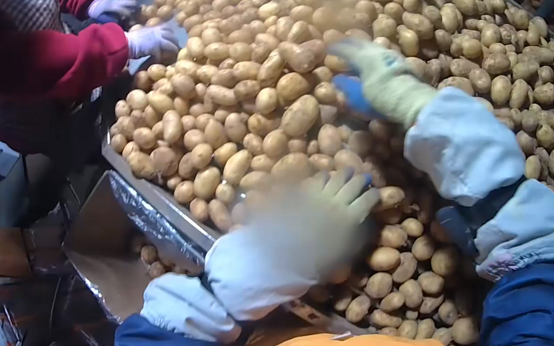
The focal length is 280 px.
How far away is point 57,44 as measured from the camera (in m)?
0.365

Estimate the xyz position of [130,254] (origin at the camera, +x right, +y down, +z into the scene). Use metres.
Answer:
(-0.452, 0.255, 0.738)

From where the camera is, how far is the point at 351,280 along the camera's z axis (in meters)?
0.441

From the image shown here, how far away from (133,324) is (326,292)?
0.313 metres

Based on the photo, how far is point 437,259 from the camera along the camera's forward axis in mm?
398

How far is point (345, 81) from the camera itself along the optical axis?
355 millimetres

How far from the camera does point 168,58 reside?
25.24 inches

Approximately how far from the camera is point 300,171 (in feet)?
1.574

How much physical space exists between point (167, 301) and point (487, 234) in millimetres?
369

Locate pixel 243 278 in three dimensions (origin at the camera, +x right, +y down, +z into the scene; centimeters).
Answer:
(-3.8, 12.1, 29.8)

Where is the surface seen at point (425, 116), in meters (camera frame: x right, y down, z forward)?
(0.159, -0.059, 0.259)

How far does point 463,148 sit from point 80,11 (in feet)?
3.211

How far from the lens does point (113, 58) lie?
48.5 centimetres

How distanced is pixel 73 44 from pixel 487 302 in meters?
0.744

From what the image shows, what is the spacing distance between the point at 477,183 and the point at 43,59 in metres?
0.715

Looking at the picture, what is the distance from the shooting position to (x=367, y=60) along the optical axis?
312 millimetres

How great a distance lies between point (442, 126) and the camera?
0.248 meters
